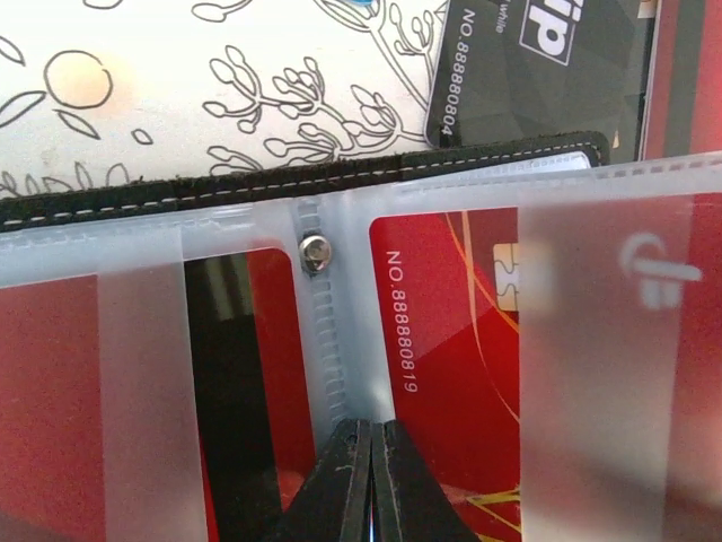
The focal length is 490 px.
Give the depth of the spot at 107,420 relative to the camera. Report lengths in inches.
It's 2.8 inches away.
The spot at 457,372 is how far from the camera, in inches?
It's roughly 3.4 inches from the lens.
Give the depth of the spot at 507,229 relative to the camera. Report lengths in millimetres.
Close to 76 millimetres.
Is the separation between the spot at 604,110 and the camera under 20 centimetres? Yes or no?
Yes.
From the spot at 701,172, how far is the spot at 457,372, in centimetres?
approx 4.7 centimetres
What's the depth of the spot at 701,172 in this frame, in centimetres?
Somewhere near 5.9 centimetres.
